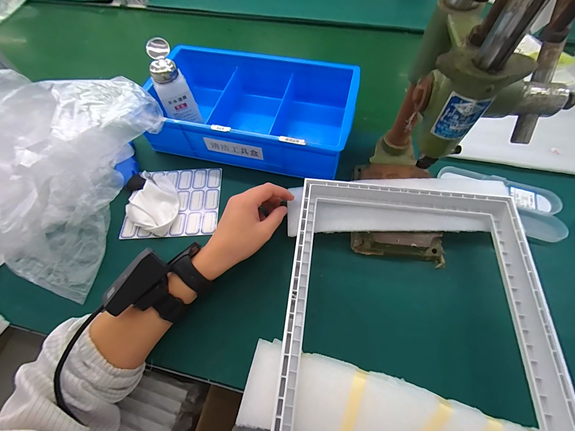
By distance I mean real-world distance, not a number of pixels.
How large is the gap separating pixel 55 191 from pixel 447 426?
535 mm

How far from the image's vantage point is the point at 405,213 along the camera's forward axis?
35.7cm

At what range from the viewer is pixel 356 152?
1.537ft

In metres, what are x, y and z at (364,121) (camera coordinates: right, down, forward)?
(0.150, -0.185, 0.510)

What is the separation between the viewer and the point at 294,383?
27.1cm

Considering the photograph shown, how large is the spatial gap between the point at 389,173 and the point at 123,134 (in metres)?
0.390

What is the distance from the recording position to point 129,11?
0.766 metres

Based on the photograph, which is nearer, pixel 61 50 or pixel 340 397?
pixel 340 397

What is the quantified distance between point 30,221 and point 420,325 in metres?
0.531

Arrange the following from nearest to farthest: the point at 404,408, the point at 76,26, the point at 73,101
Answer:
the point at 404,408, the point at 73,101, the point at 76,26

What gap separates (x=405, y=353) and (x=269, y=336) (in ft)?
0.609

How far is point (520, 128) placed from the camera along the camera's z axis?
0.822ft

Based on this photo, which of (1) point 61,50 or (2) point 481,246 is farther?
(1) point 61,50

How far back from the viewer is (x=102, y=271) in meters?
0.378

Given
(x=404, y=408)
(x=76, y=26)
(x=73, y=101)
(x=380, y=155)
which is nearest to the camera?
(x=404, y=408)

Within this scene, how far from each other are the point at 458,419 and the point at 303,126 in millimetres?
462

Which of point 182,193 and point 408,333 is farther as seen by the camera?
point 182,193

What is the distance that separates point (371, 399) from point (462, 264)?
0.217m

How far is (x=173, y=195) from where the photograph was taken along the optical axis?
43.1 centimetres

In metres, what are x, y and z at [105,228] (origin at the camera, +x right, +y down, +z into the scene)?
(-0.269, 0.020, 0.386)

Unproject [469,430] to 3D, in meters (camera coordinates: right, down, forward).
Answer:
(0.174, 0.206, 0.249)

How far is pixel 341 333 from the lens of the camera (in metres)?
0.357

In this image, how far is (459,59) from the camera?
0.680 feet
